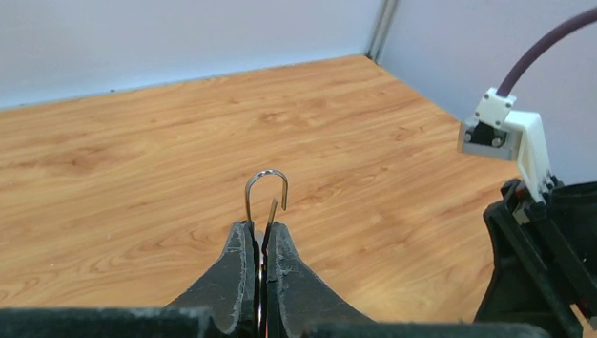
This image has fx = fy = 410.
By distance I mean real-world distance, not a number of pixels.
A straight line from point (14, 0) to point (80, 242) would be 353 mm long.
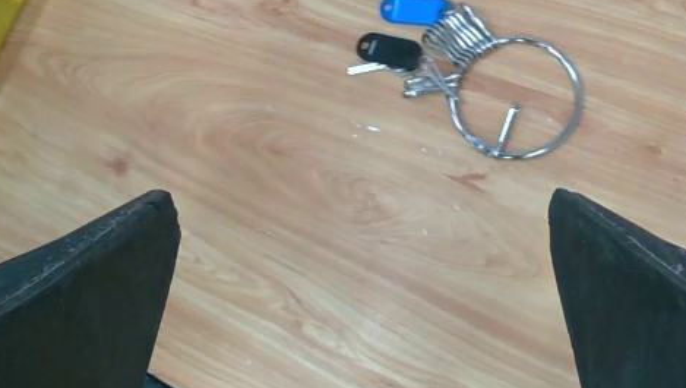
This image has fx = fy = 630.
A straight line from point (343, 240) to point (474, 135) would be 110 mm long.
